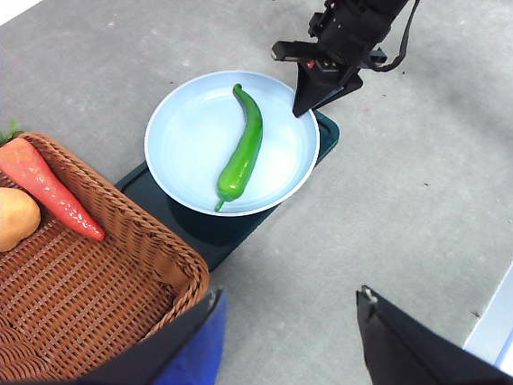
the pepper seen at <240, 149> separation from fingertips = 35.7 centimetres
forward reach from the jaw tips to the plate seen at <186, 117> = 39.1 centimetres
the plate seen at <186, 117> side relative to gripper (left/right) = left
